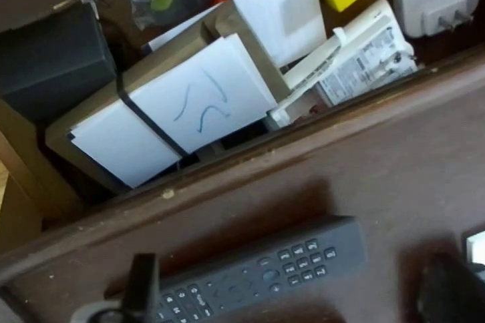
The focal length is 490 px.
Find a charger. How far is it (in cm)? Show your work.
Location: (435, 1)
Edge pixels: (394, 5), (477, 5)
Size in pixels = 477 - 394 = 83 px
Actual size ≈ 6.3 cm
Distance from the camera = focal length · actual size / size in pixels = 490 · 6.3 / 83 = 37.2 cm
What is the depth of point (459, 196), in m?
0.357
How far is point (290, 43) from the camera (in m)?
0.361
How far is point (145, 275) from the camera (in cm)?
14.0
